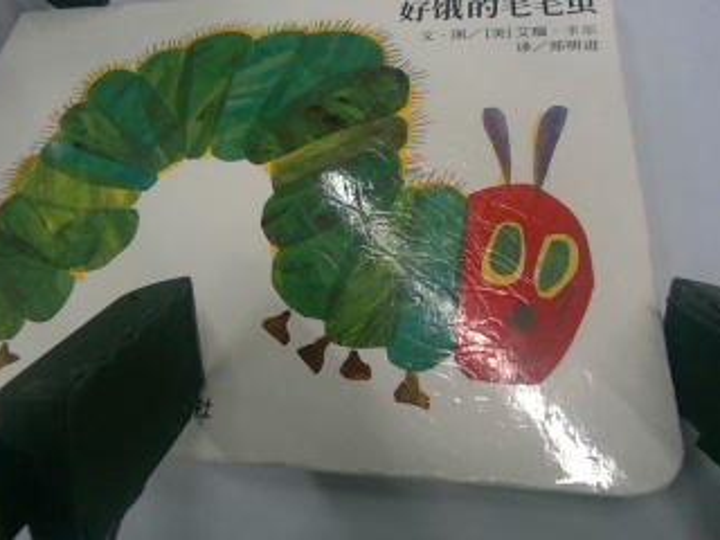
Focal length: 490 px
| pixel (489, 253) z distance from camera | 8.8 centimetres |
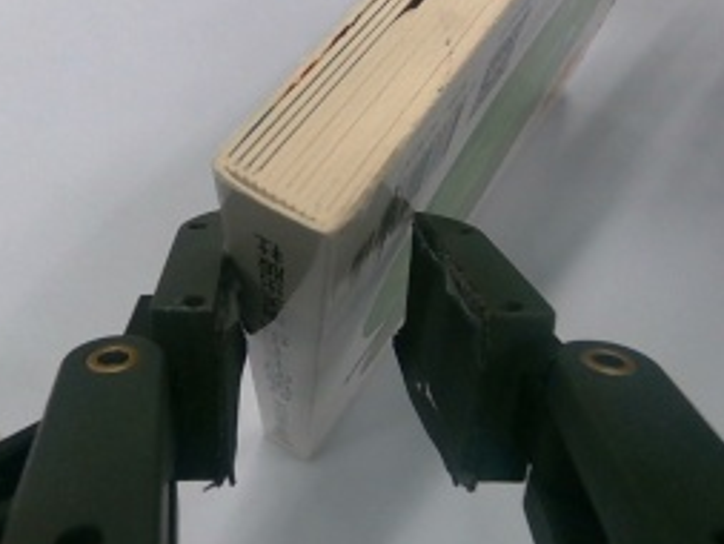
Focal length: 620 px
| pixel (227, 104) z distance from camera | 23.8 centimetres |
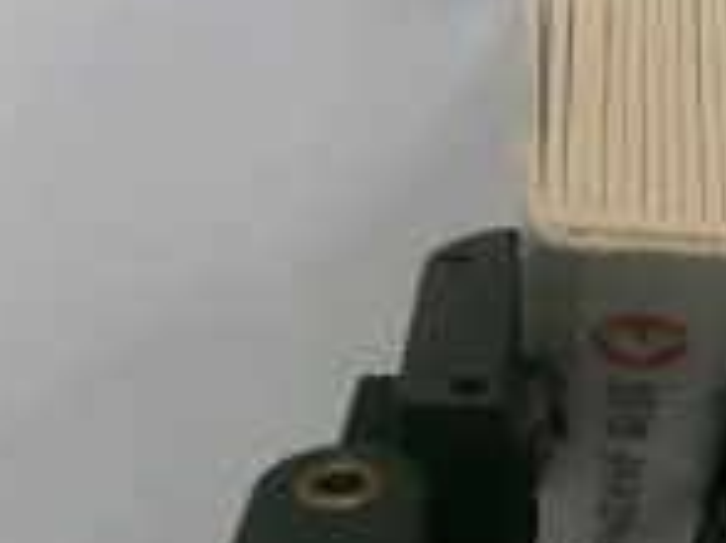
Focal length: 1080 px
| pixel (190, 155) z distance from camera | 24.9 centimetres |
